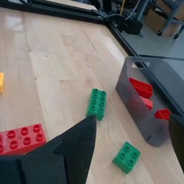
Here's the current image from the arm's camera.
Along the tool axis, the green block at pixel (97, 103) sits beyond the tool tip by 19.6 cm.
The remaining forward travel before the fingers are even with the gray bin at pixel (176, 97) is 28.1 cm.
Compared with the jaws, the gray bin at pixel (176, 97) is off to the right.
